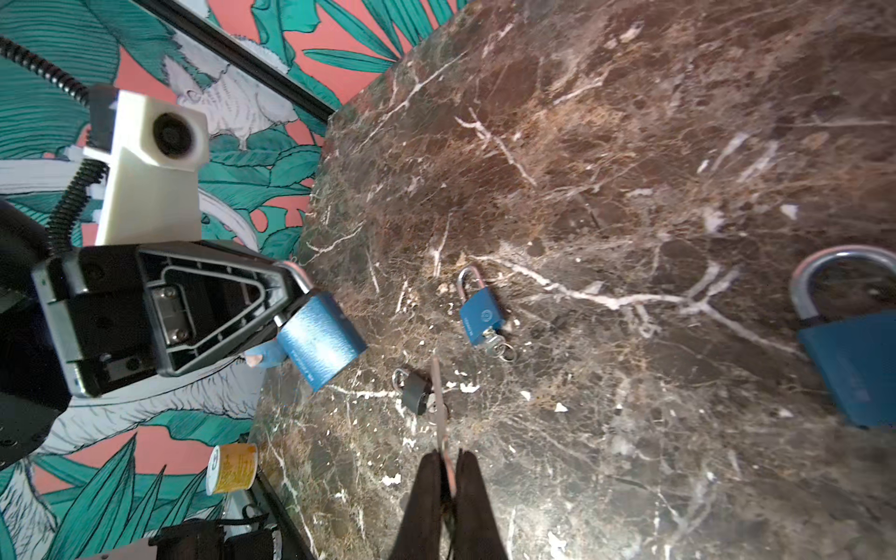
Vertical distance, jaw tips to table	0.152 m
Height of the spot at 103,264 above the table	0.242 m
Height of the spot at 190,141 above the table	0.225 m
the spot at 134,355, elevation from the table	0.221 m
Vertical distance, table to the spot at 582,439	0.000 m
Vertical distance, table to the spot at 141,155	0.241 m
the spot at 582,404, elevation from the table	0.000 m
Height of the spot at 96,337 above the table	0.237 m
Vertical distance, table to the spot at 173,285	0.215 m
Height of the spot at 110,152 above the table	0.253 m
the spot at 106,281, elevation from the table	0.239 m
